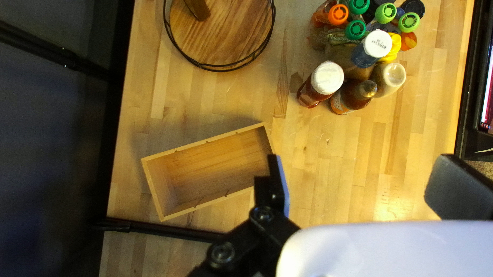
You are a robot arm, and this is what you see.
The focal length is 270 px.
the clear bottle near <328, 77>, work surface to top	14.9 centimeters
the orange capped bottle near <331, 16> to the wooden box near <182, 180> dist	44.7 centimeters
